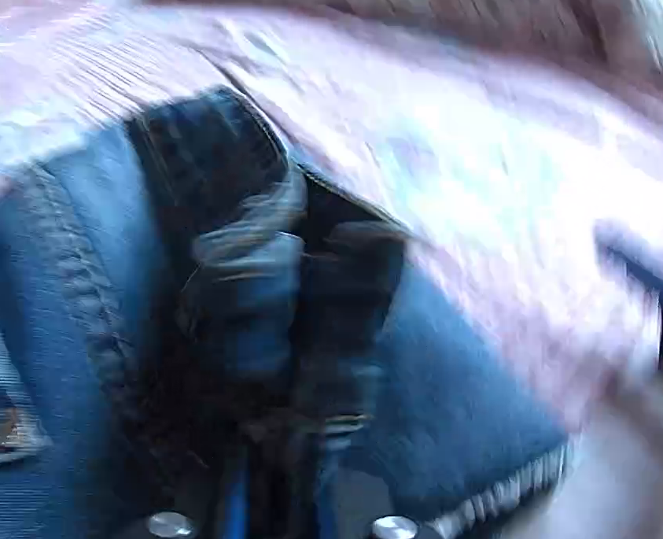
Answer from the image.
> From the camera, how far is pixel (613, 171) (centimetres)? Use a full sentence.
The distance between the camera and pixel (613, 171) comes out to 34.4 cm.
> what depth is pixel (67, 425) at
(in centimetres) Use a full sentence.
From the lens, pixel (67, 425) is about 11.3 cm away.
> Along the camera's depth axis, how much farther is pixel (337, 83) than pixel (222, 292) (centimetres)? Use a full sentence.
The additional distance from the camera to pixel (337, 83), beyond pixel (222, 292), is 31.4 cm.
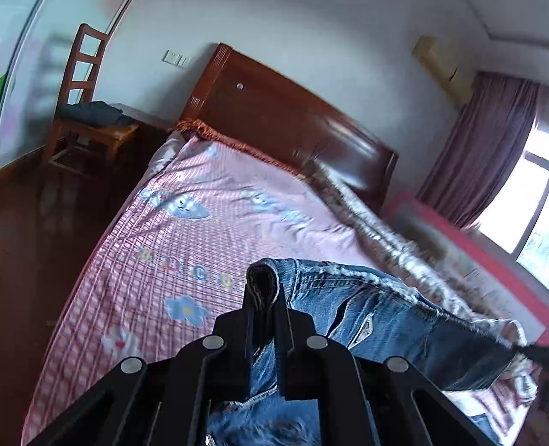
> From the camera, how far is pixel (293, 164) (centimetres)? Use a full sentence.
The distance between the camera and pixel (293, 164) comes out to 172.7 cm.
> what depth is pixel (66, 238) at
(in centimetres) Use a full sentence.
From the lens, pixel (66, 238) is about 78.9 cm away.
> Along the camera's depth axis, how much farther is pixel (377, 50) than pixel (142, 103) (centimetres)? Use a full sentence.
The additional distance from the camera to pixel (377, 50), beyond pixel (142, 103), is 24.1 cm.
